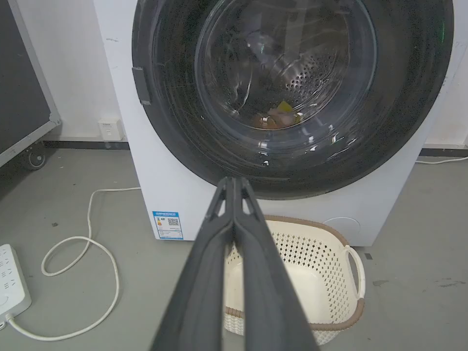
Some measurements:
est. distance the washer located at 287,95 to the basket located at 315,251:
0.390 metres
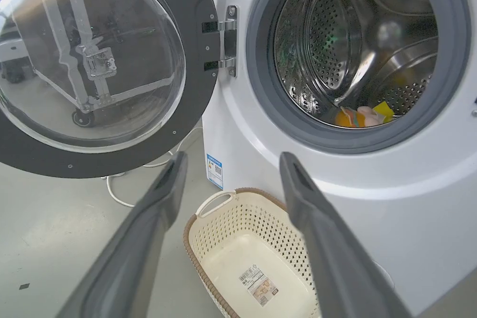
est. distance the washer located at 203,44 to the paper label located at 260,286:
0.551 metres
